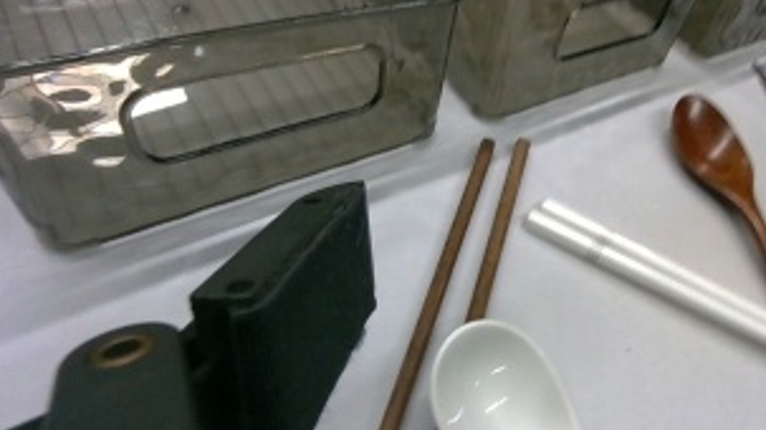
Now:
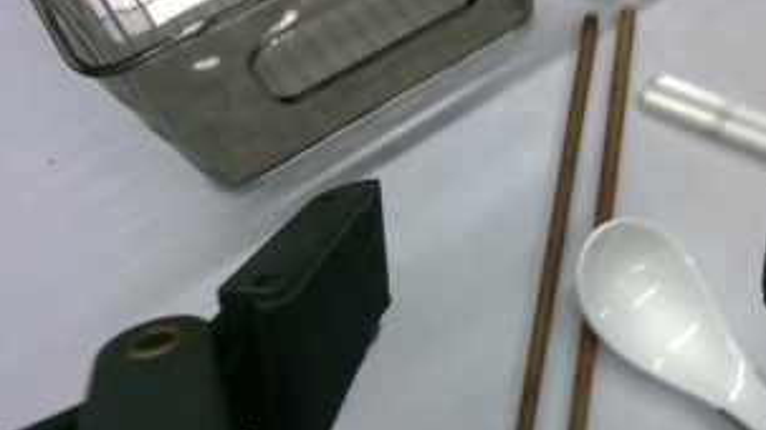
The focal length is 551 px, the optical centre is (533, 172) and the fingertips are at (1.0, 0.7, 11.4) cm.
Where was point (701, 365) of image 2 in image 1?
out of view
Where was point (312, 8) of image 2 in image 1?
[204, 70]
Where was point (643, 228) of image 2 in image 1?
[507, 332]
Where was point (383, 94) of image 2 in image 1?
[267, 180]
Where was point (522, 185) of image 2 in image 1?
[394, 286]
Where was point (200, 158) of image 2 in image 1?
[35, 206]
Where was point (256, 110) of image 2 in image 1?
[119, 162]
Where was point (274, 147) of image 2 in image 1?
[129, 213]
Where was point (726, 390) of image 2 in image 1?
out of view
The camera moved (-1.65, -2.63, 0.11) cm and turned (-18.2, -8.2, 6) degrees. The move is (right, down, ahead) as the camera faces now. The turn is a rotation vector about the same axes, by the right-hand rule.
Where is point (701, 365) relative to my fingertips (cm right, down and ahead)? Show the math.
In image 1: out of view, so can't triangulate
Depth ~ 17.8 cm
Right of the camera = (x - centre x) * depth / focal length = (701 - 533) * 17.8 / 551 = 5.4 cm
Down from the camera = (y - centre y) * depth / focal length = (365 - 172) * 17.8 / 551 = 6.2 cm
Offset = (right, down, depth) - fingertips = (5.4, 6.2, 17.8) - (1.0, 0.7, 11.4) = (4.4, 5.5, 6.4) cm
Is that point where the fingertips would close? no
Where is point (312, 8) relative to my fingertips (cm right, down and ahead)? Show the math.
In image 1: (204, 70)
Lens distortion: small
Corrected for the turn = (204, 70) rotated by (18.2, 8.2, -6) degrees = (258, -79)
Parallax in y = -79 - 8 = -87 px
Pixels from centre = -79 - 172 = -251 px
Depth = (focal length * move down - pixels from centre * move ahead) / parallax = (551 * (-2.63) - (-251) * 0.11) / (-87) = (-1449.13 - (-27.61)) / (-87) = -1421.52 / (-87) = 16.3 cm
Right of the camera = (x - centre x) * depth / focal length = (312 - 533) * 16.3 / 551 = -6.5 cm
Down from the camera = (y - centre y) * depth / focal length = (8 - 172) * 16.3 / 551 = -4.9 cm
Offset = (right, down, depth) - fingertips = (-6.5, -4.9, 16.3) - (1.0, 0.7, 11.4) = (-7.5, -5.6, 4.9) cm
Is that point where the fingertips would close? no
